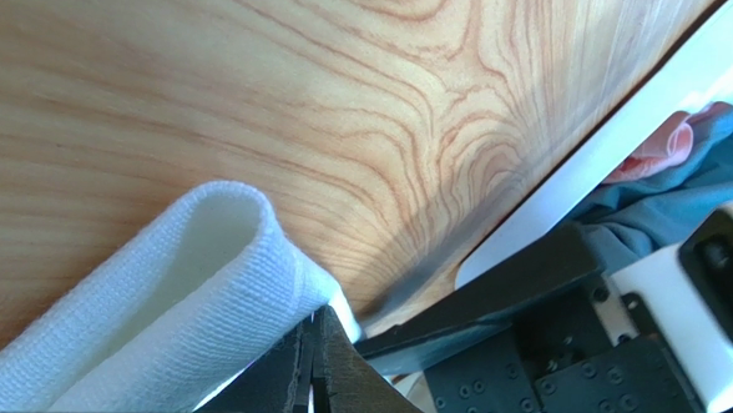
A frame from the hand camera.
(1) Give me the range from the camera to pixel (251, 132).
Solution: 3.0 in
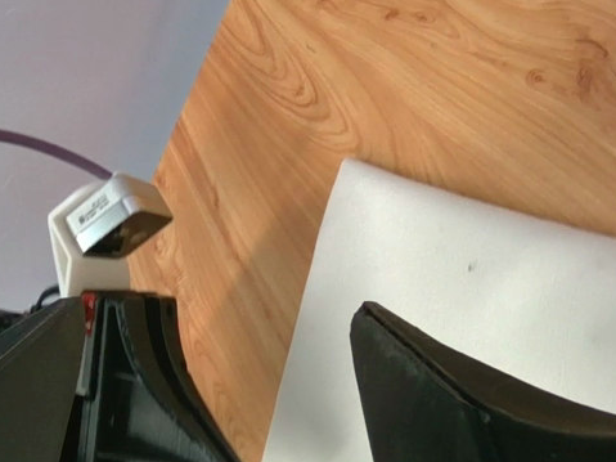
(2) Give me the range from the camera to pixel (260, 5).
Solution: 16.2 in
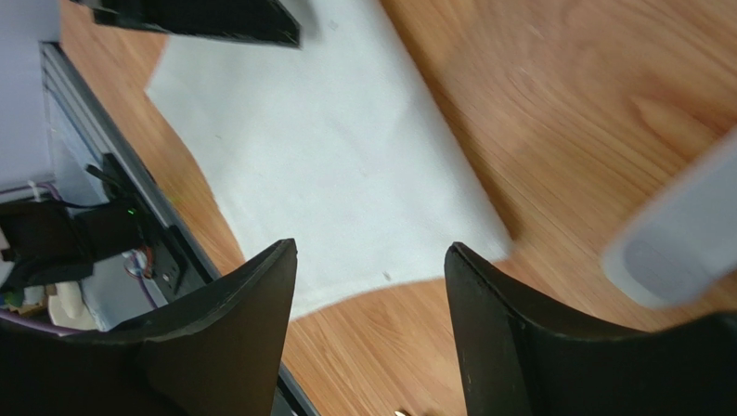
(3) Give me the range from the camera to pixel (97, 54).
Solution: 17.8 in
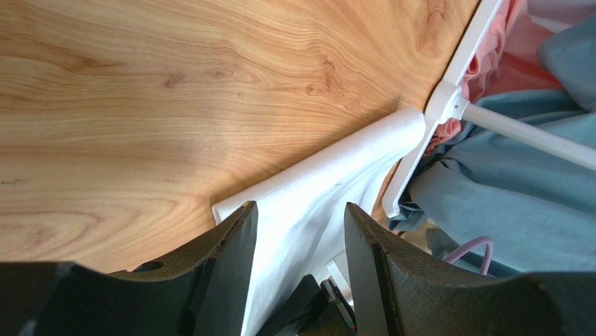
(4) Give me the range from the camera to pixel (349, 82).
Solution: 9.1 in
